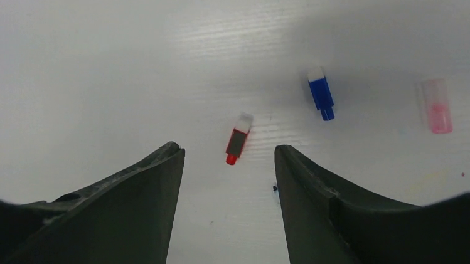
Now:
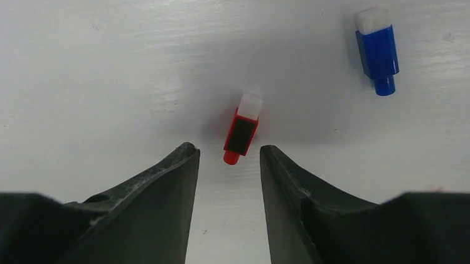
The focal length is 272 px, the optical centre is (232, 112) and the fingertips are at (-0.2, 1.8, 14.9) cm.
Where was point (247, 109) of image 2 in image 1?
[241, 124]
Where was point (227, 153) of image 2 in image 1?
[228, 155]
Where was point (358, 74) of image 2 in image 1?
[312, 107]
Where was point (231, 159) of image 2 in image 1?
[231, 160]
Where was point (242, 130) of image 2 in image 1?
[238, 139]
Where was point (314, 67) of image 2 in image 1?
[283, 100]
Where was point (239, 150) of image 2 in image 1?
[236, 153]
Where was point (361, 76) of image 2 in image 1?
[314, 109]
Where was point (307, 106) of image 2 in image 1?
[280, 126]
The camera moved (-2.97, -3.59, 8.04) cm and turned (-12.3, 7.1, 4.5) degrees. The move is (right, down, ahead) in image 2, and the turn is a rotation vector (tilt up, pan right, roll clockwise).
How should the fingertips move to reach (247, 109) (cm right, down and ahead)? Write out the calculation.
Match in image 1: (241, 124)
Lens distortion: small
Without the rotation = (241, 124) rotated by (12.3, -7.1, -4.5) degrees = (206, 66)
Parallax in y = 66 − 109 = -43 px
Pixels from centre = 66 − 112 = -46 px
Depth = (focal length × move down − pixels from centre × move ahead) ÷ parallax = (272 × (-3.59) − (-46) × 8.04) ÷ (-43) = (-976.48 − (-369.84)) ÷ (-43) = -606.64 ÷ (-43) = 14.1 cm
Right of the camera = (x − centre x) × depth ÷ focal length = (247 − 232) × 14.1 ÷ 272 = 0.8 cm
Down from the camera = (y − centre y) × depth ÷ focal length = (109 − 112) × 14.1 ÷ 272 = -0.2 cm
From the fingertips = (right, down, depth) − fingertips = (0.8, -0.2, 14.1) − (-0.2, 1.8, 14.9) = (1.0, -2.0, -0.8) cm
Is that point where the fingertips would close? no
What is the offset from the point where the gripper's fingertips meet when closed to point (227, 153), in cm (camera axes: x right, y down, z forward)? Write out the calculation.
Match in image 1: (228, 155)
Lens distortion: small
Without the rotation = (228, 155) rotated by (12.3, -7.1, -4.5) degrees = (195, 98)
Parallax in y = 98 − 153 = -55 px
Pixels from centre = 98 − 112 = -14 px
Depth = (focal length × move down − pixels from centre × move ahead) ÷ parallax = (272 × (-3.59) − (-14) × 8.04) ÷ (-55) = (-976.48 − (-112.56)) ÷ (-55) = -863.92 ÷ (-55) = 15.7 cm
Right of the camera = (x − centre x) × depth ÷ focal length = (227 − 232) × 15.7 ÷ 272 = -0.3 cm
Down from the camera = (y − centre y) × depth ÷ focal length = (153 − 112) × 15.7 ÷ 272 = 2.4 cm
From the fingertips = (right, down, depth) − fingertips = (-0.3, 2.4, 15.7) − (-0.2, 1.8, 14.9) = (-0.1, 0.6, 0.8) cm
Is that point where the fingertips would close? yes
